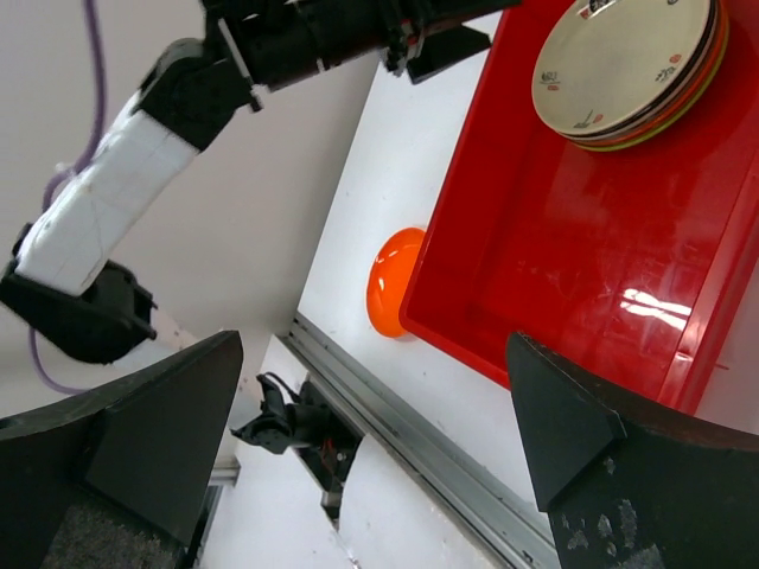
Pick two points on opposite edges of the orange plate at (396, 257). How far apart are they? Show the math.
True span ≈ 14.6 cm
Edge pixels: (382, 334), (401, 230)
Apparent span = √((401 − 382)² + (334 − 230)²) = 106 px
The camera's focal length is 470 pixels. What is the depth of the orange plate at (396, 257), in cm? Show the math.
Distance = focal length × true span ÷ apparent span = 470 × 14.6 ÷ 106 = 64.7 cm
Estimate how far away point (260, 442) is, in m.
0.626
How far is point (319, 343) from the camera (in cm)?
81.1
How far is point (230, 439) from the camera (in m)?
0.971
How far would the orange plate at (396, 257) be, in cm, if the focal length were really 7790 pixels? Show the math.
Distance = focal length × true span ÷ apparent span = 7790 × 14.6 ÷ 106 = 1073.0 cm
